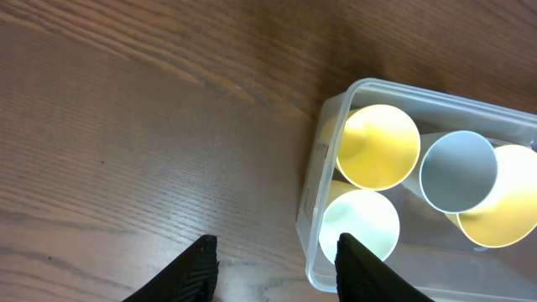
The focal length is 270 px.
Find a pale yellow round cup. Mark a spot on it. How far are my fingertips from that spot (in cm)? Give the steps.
Where the fingertips would meet: at (268, 248), depth ~ 9.5 cm
Pale yellow round cup: at (379, 150), depth ~ 28.5 cm
Ahead = object depth - fingertip depth = 28.5 - 9.5 = 19.0 cm
Right of the fingertips ~ 11.5 cm
Down from the fingertips ~ -3.5 cm
Total distance = sqrt(ahead**2 + right**2 + down**2) = sqrt(19.0**2 + 11.5**2 + (-3.5)**2) = 22.5 cm
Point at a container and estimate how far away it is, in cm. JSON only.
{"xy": [457, 271], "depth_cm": 36.8}
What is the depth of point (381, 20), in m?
0.310
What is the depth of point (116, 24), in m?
0.276
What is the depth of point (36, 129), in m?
0.279
